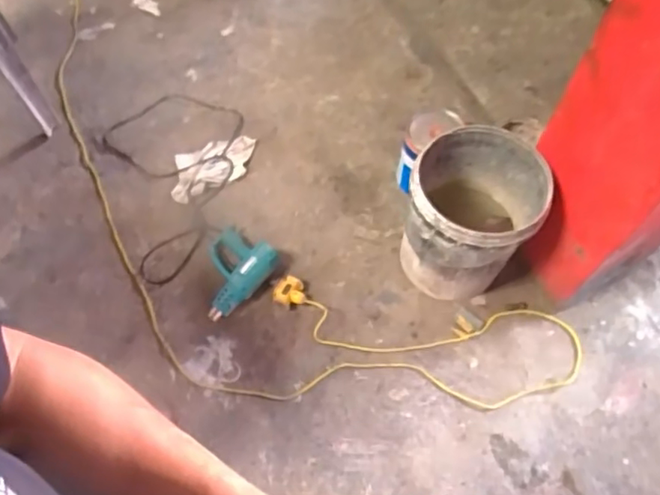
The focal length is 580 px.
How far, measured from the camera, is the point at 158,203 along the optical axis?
5.464 ft

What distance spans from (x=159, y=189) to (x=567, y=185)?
1074mm

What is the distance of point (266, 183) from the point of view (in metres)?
1.709

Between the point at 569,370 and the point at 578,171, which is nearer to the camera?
the point at 578,171

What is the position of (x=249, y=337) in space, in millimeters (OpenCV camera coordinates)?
(-211, 236, 1501)

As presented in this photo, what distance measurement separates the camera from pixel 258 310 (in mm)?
1529

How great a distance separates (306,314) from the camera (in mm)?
1514

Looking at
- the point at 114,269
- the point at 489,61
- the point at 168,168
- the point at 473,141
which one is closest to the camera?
the point at 473,141

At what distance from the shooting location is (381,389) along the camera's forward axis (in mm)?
1409

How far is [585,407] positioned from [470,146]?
686 millimetres

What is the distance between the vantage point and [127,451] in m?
0.350

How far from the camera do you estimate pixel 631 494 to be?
1305 millimetres

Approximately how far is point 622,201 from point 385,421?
0.700 metres

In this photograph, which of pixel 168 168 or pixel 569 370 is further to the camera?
pixel 168 168

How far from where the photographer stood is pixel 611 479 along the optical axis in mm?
1325

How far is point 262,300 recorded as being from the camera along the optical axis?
1.534 metres

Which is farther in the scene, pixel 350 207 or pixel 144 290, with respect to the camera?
pixel 350 207

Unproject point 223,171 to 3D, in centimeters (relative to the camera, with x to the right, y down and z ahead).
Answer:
(-31.7, -22.1, 173.0)

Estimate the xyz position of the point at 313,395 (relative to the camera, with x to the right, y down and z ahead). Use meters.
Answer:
(-0.041, 0.358, 1.377)

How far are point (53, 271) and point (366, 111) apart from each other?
40.39 inches

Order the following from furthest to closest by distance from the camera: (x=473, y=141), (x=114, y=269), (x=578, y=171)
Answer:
(x=114, y=269)
(x=473, y=141)
(x=578, y=171)

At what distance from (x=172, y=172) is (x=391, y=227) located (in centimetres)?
65.1

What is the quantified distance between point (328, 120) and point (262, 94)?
232mm
